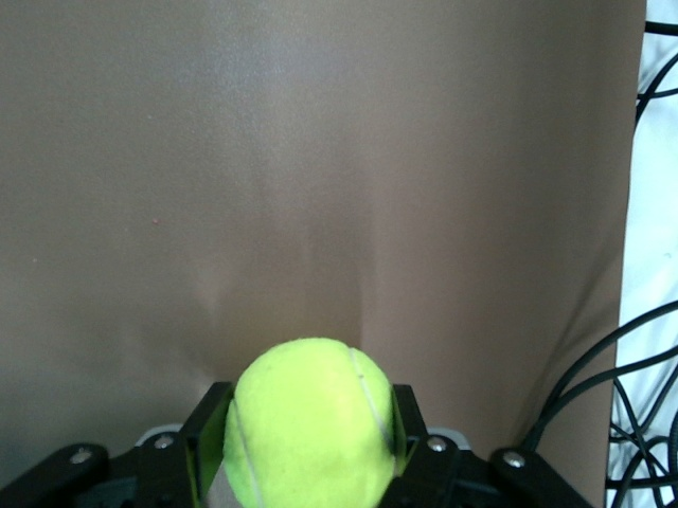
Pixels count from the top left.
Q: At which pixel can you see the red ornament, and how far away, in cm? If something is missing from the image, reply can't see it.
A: can't see it
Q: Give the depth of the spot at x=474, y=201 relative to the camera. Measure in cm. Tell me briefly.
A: Relative to the camera, the spot at x=474, y=201 sits at a depth of 19.7 centimetres.
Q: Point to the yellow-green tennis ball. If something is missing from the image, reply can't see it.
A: x=309, y=424
